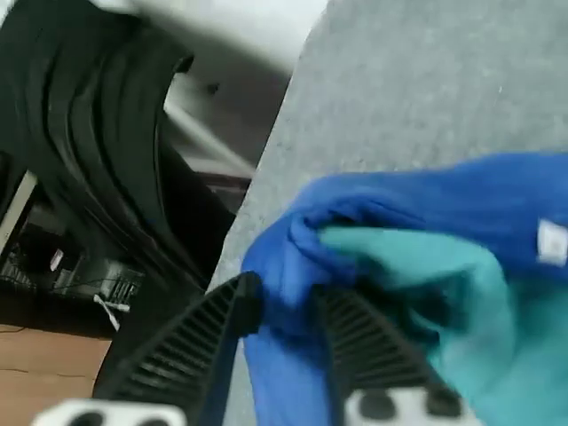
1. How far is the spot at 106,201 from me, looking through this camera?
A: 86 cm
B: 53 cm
B
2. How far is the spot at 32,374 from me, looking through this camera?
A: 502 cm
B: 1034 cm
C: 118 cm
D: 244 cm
C
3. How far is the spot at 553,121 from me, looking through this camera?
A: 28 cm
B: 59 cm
A
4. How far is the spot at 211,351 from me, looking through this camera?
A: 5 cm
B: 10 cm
B
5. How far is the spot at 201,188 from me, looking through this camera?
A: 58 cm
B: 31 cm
A
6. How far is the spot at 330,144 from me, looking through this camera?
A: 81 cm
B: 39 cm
B
